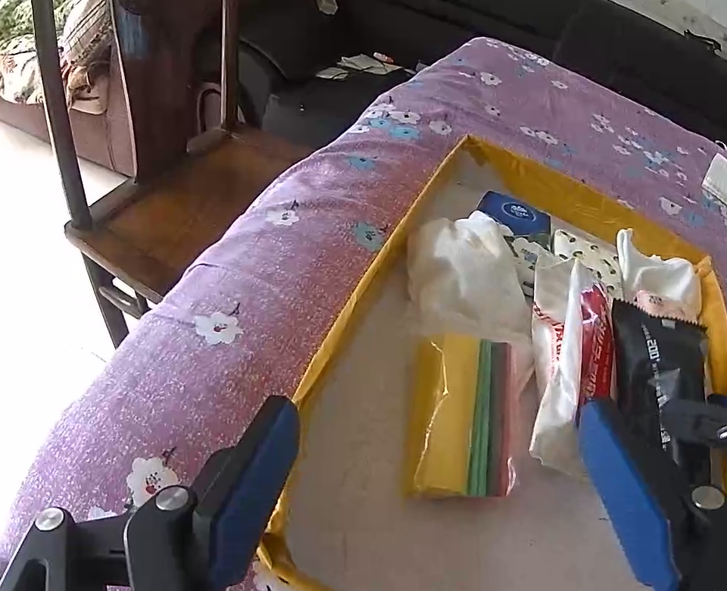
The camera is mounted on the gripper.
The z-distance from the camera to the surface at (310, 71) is 124.4 cm.
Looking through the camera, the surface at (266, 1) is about 126.1 cm away.
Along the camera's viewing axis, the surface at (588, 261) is 28.4 cm out.
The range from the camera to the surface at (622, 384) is 21.0 cm.
